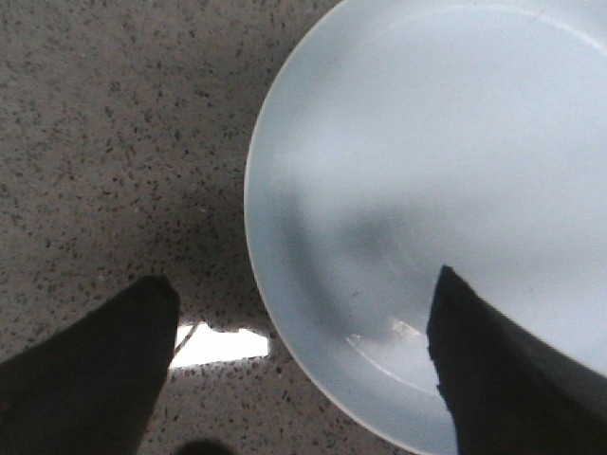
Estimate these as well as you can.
the surface at <18, 211> distance to camera ... 7.5 in
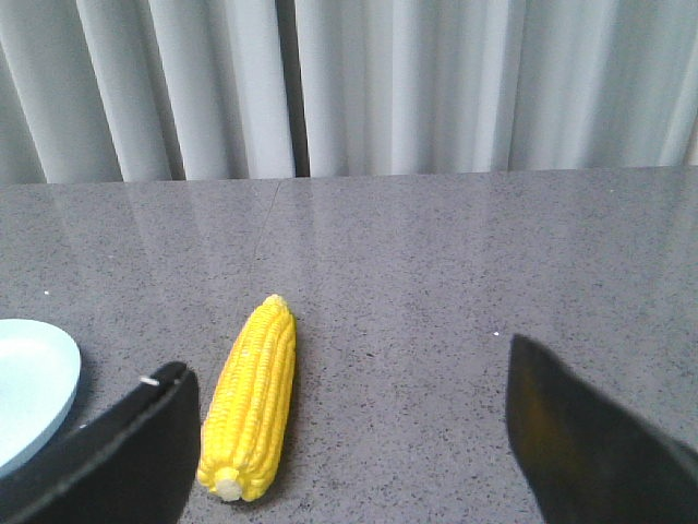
the surface at <351, 341> distance to camera ... 17.6 in
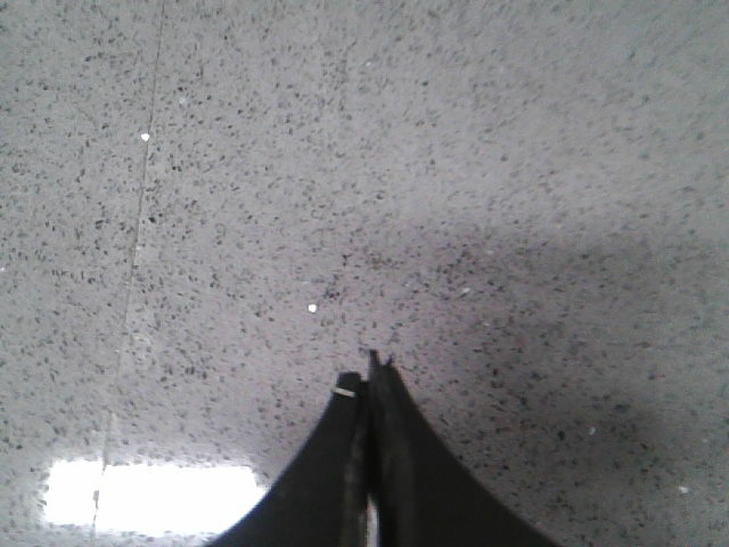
the surface at <582, 168> distance to camera ... 9.5 in
